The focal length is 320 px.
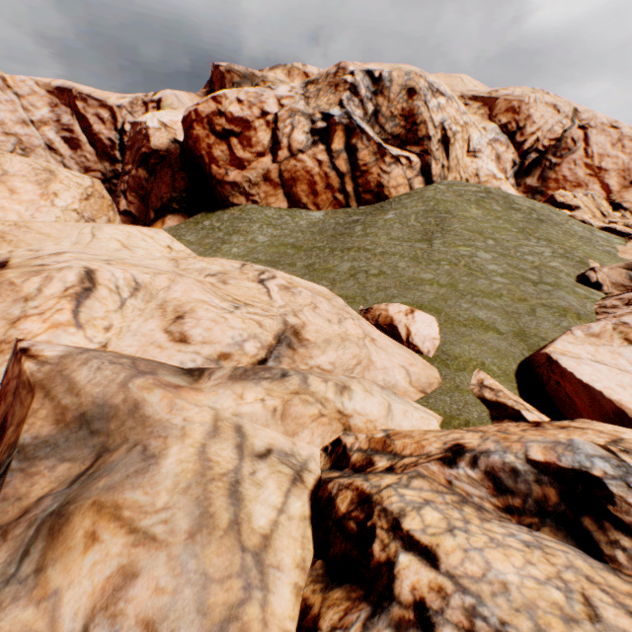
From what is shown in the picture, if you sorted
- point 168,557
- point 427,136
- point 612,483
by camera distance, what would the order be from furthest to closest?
1. point 427,136
2. point 612,483
3. point 168,557

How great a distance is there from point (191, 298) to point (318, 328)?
4.11 metres

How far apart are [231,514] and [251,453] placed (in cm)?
139

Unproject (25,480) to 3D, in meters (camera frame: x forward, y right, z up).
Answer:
(4.46, -4.11, -2.32)

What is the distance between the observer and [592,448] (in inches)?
165

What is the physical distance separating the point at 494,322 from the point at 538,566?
11736 mm

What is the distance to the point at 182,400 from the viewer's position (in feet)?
19.6

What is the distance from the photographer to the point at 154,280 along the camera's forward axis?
388 inches

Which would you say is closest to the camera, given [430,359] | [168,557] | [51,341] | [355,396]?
[168,557]

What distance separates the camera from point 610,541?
339 cm

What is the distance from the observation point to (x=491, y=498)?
14.0 feet

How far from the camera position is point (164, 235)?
60.5ft

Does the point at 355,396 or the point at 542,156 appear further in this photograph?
the point at 542,156

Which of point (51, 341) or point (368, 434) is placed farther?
point (51, 341)

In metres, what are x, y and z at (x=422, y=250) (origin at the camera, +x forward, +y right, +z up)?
(21.00, 7.05, 4.36)

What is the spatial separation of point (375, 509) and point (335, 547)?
0.70 metres

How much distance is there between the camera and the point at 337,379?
296 inches

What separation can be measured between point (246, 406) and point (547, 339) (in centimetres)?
1191

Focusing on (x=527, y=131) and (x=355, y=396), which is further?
(x=527, y=131)

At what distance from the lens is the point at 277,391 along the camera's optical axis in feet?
22.5

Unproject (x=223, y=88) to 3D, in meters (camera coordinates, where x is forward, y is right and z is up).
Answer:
(47.84, -13.98, 34.46)

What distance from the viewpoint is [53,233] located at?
1523cm

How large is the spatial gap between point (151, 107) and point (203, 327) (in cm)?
4956
